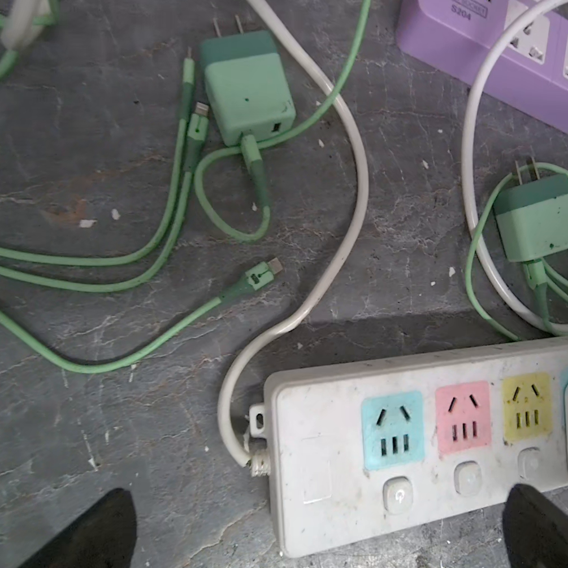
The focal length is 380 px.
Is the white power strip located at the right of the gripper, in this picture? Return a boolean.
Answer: true
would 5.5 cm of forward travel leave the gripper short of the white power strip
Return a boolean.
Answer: true
